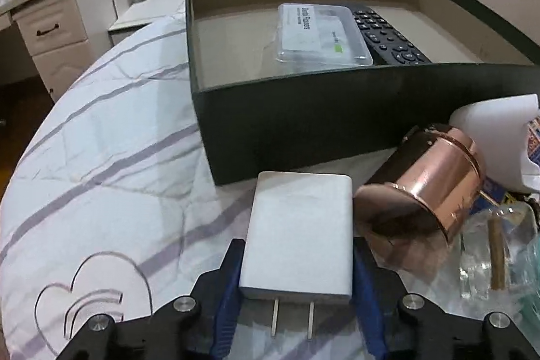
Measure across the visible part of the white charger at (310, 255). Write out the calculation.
Physical span ≈ 3.8 cm
Edges: (244, 252), (352, 257)
Span in pixels = √((352 - 244)² + (257 - 252)²) = 108 px
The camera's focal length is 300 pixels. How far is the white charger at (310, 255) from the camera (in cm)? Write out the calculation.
Depth = focal length × physical span / span in pixels = 300 × 3.8 / 108 = 10.6 cm
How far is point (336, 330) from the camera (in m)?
0.10
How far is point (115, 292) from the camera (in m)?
0.10
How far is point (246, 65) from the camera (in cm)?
20.5
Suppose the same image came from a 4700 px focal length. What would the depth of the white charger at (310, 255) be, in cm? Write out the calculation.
Depth = focal length × physical span / span in pixels = 4700 × 3.8 / 108 = 165.4 cm
